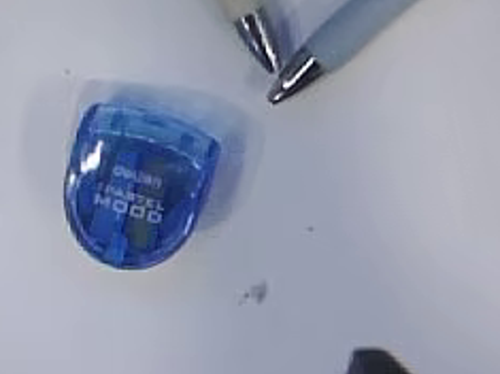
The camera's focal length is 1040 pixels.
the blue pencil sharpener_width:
3.5 cm
